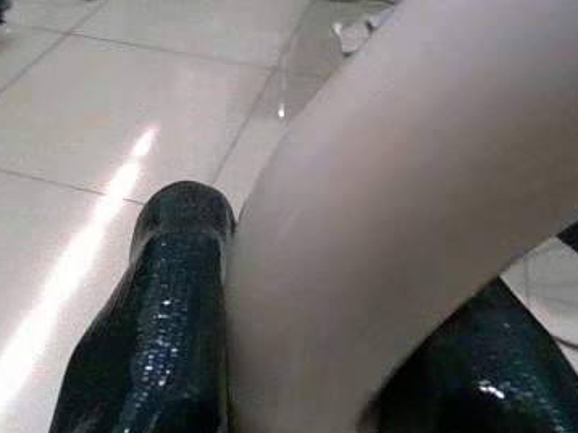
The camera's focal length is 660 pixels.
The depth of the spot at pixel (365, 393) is 3 inches.
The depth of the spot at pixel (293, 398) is 3 inches.
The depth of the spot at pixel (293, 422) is 3 inches.
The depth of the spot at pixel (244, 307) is 3 inches.
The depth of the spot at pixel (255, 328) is 3 inches.
